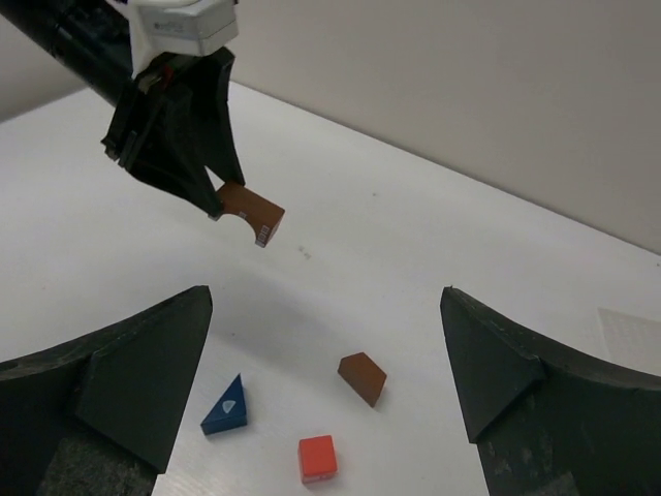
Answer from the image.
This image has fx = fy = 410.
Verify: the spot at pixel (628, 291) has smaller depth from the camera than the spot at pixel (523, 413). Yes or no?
No.

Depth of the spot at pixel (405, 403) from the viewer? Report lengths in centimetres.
41.6 cm.

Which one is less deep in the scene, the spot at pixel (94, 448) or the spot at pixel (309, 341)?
The spot at pixel (94, 448).

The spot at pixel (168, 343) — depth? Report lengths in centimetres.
11.5 cm.

